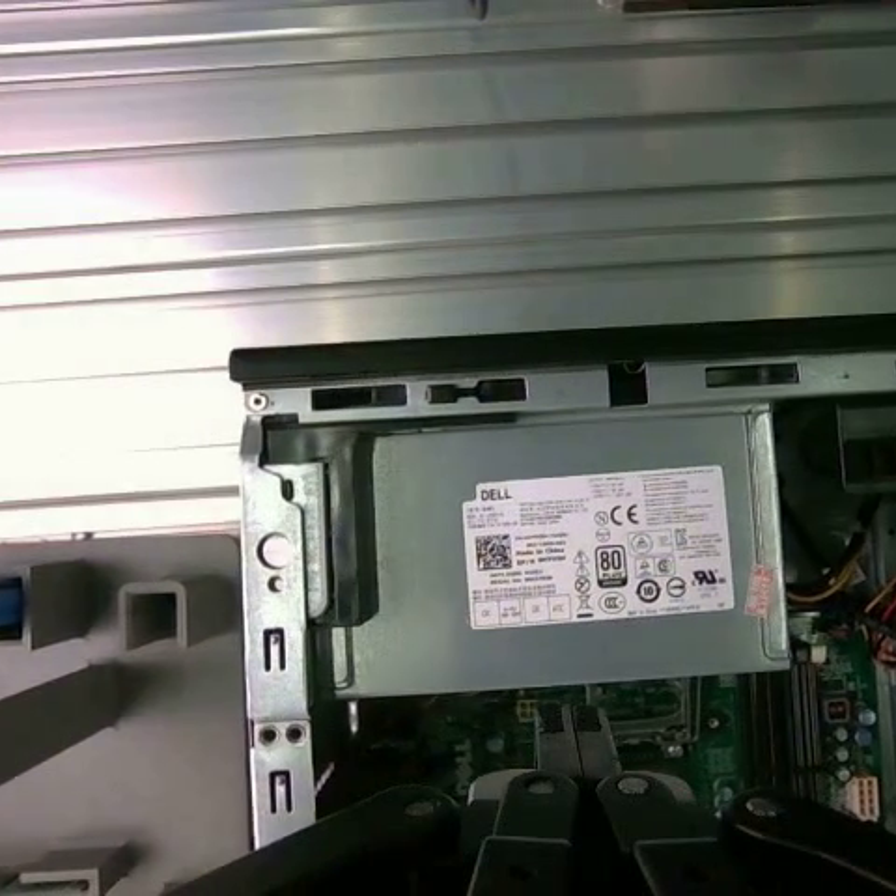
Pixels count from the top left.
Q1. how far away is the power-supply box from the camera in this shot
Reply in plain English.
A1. The power-supply box appears at a camera distance of 21.6 centimeters.

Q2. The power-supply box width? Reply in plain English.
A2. The estimated width of the power-supply box is 7.6 centimeters.

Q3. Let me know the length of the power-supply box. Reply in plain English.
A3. Tip to tip, the power-supply box measures about 11.5 centimeters.

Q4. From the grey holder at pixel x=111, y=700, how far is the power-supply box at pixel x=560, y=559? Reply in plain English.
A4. The Euclidean distance from the grey holder to the power-supply box measures 27.0 centimeters.

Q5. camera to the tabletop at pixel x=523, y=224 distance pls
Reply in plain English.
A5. In this image, the depth of the tabletop is roughly 38.5 centimeters.

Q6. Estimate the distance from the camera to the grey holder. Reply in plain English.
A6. From where the picture was taken, the grey holder is about 35.7 centimeters away.

